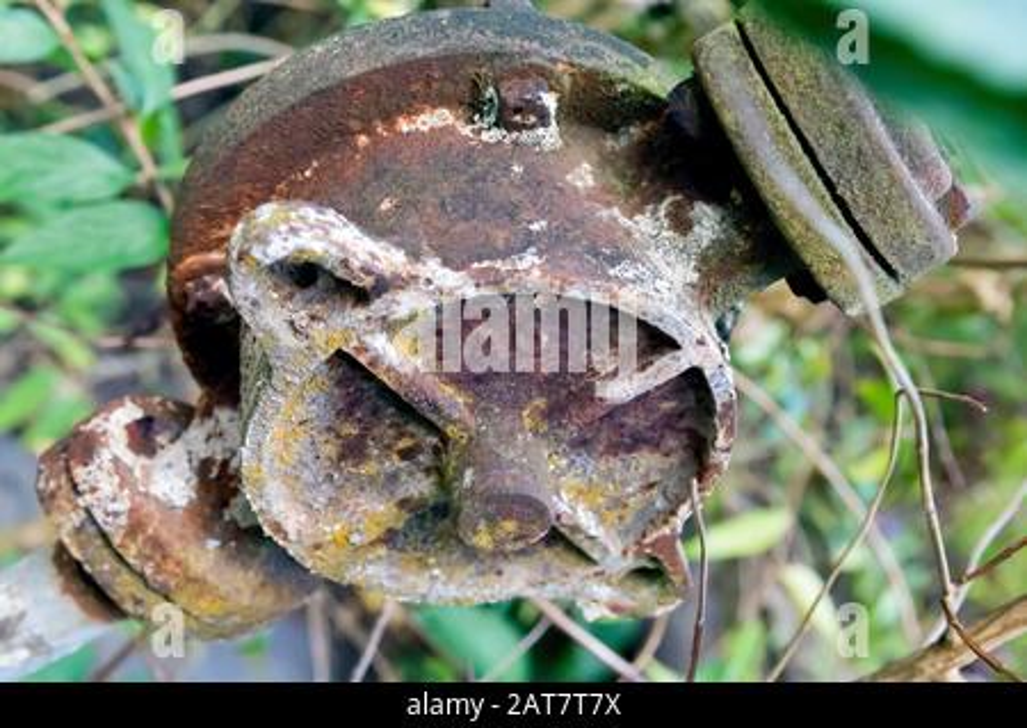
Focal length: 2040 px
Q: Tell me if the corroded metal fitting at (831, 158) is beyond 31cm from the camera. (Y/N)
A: Y
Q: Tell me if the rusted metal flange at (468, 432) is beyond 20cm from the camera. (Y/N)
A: Y
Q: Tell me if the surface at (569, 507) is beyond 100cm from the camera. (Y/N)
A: N
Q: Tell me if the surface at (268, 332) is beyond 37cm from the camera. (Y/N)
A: Y
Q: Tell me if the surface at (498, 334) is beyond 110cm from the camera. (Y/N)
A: N
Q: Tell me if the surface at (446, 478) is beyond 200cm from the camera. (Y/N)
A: N
